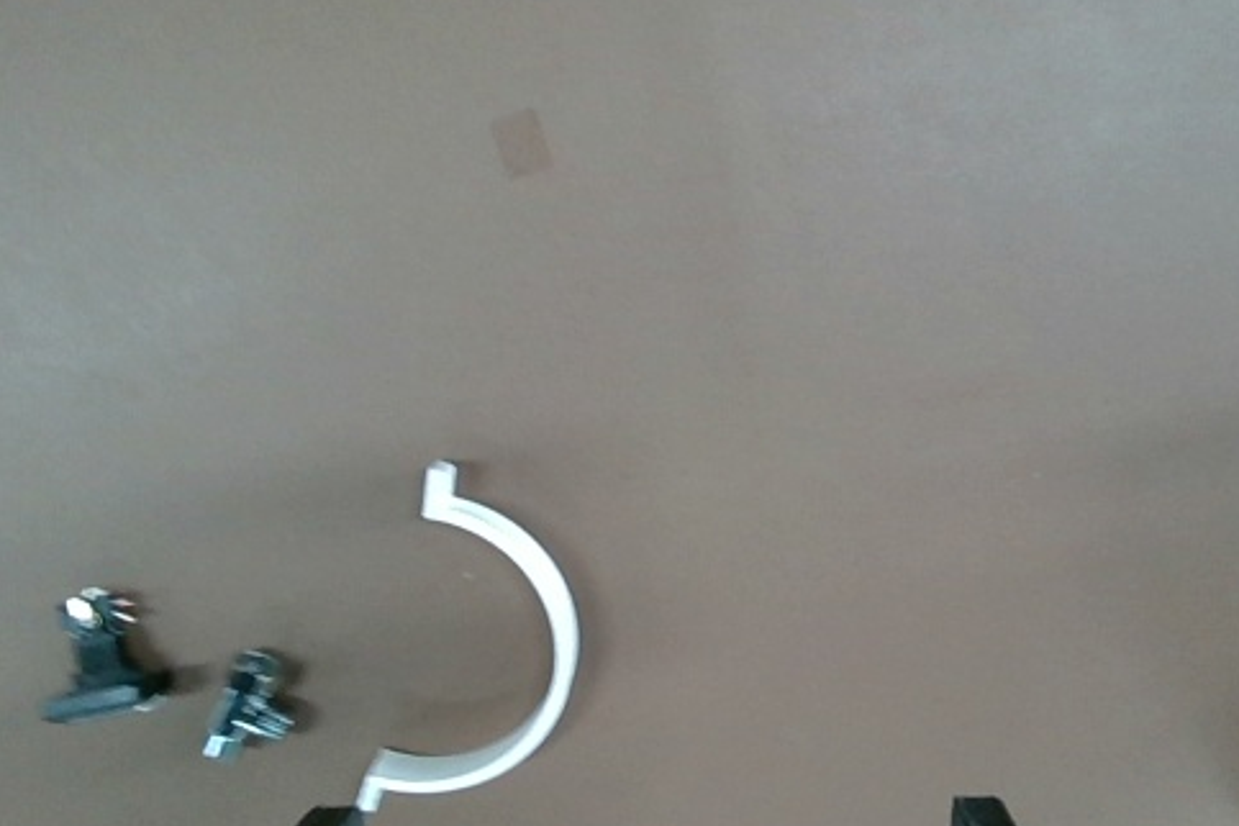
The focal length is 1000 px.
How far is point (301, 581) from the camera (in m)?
0.526
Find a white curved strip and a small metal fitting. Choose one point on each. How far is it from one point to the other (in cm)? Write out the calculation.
White curved strip: pixel (406, 773), depth ≈ 53.6 cm
Small metal fitting: pixel (247, 714), depth ≈ 52.3 cm
Gap across the image ≈ 8.8 cm
Depth gap = 53.6 − 52.3 = 1.3 cm
Straight-line distance = √(gap across the image² + depth gap²) = √(8.8² + 1.3²) = 8.9 cm
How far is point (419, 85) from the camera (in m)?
0.481
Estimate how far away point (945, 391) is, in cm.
51.7
